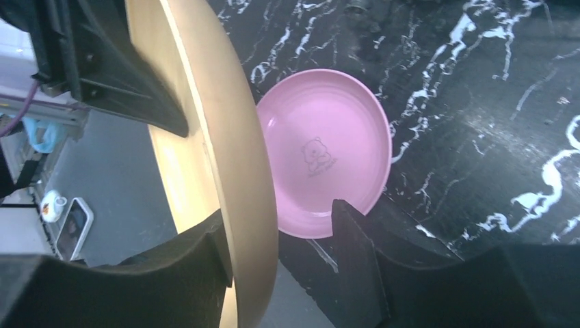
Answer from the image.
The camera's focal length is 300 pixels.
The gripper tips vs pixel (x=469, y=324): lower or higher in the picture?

Higher

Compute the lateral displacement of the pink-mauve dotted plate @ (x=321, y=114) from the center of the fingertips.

1.9 in to the right

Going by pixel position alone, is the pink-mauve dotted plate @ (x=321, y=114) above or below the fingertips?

Above

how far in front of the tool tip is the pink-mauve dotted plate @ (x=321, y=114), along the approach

Approximately 7.9 in

